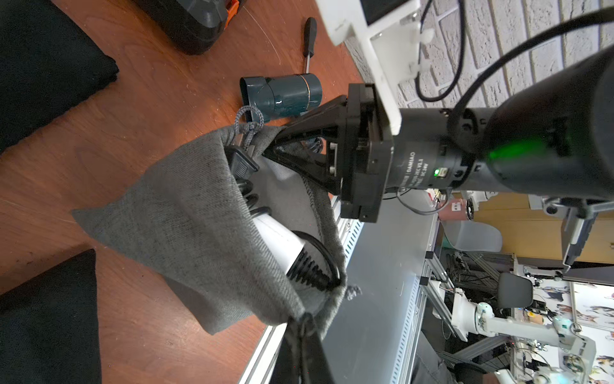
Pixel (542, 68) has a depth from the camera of 48.4 cm.
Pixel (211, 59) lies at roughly 34.4 cm from the camera.
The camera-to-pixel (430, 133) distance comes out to 15.7 cm.
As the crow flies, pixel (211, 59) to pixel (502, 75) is 66.5 cm.
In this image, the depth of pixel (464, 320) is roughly 82.3 cm.
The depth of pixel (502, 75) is 52.6 cm.
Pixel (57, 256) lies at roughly 22.5 cm from the camera.
